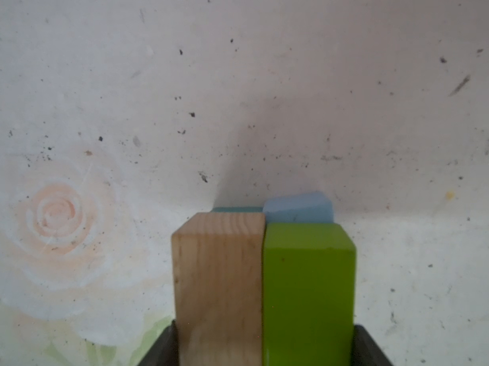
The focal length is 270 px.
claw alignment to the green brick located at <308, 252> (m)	0.015 right / 0.033 up
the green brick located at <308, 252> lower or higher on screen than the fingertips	higher
